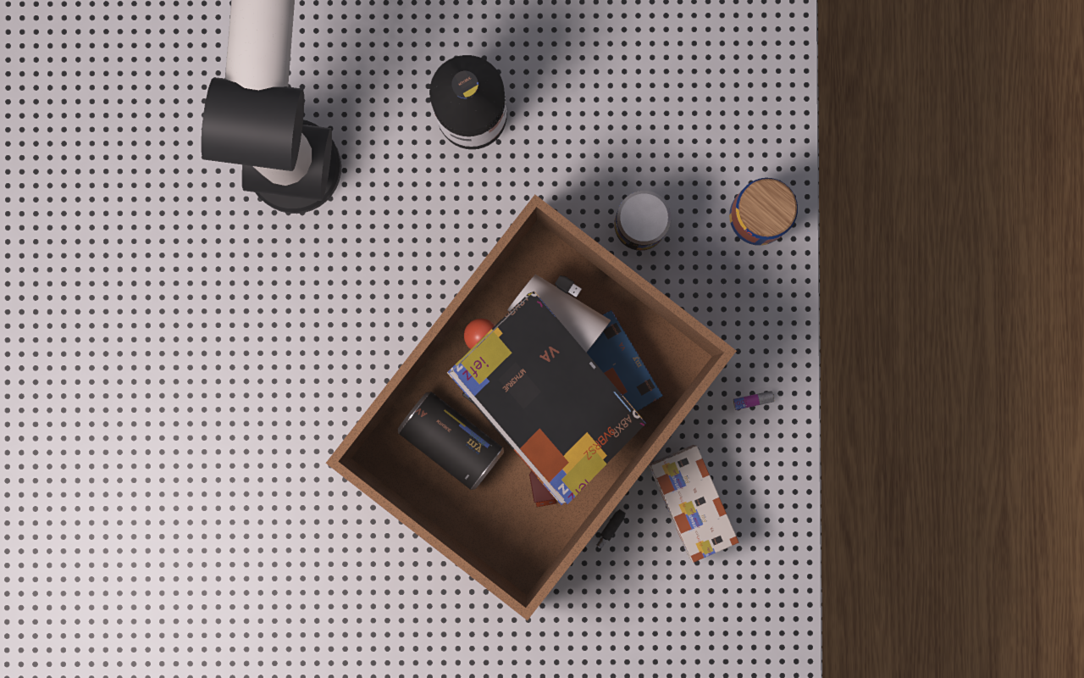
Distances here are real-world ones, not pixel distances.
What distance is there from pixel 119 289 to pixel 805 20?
929 millimetres

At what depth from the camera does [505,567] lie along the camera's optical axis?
10.761 ft

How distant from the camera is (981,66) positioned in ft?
12.911

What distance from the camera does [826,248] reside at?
12.886ft

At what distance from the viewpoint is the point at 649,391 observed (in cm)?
322.5

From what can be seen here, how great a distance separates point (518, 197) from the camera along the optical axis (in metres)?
3.296

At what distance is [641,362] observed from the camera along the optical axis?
322.6 centimetres

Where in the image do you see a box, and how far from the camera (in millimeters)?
(694, 503), 3208 millimeters

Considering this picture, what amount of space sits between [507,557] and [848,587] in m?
0.814

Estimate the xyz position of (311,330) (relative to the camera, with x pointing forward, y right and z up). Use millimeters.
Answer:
(3291, -290, 11)

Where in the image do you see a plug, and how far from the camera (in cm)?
(611, 527), 327.0 cm

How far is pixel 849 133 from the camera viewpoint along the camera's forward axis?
12.902 feet

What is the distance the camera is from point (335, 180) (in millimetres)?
3264

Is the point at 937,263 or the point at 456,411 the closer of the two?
the point at 456,411

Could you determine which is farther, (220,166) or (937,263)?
(937,263)

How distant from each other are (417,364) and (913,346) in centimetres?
105.5

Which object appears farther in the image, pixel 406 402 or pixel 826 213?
pixel 826 213

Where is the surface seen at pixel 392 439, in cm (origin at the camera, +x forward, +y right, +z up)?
(328.4, -18.8, -12.6)

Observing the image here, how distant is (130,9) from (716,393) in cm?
88.3
